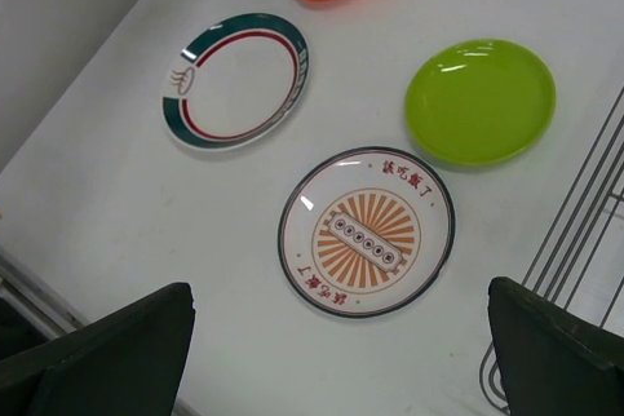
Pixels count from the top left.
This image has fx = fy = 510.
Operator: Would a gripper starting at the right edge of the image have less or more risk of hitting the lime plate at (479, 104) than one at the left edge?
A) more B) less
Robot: A
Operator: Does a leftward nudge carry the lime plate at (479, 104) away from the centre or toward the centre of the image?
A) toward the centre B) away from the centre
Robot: A
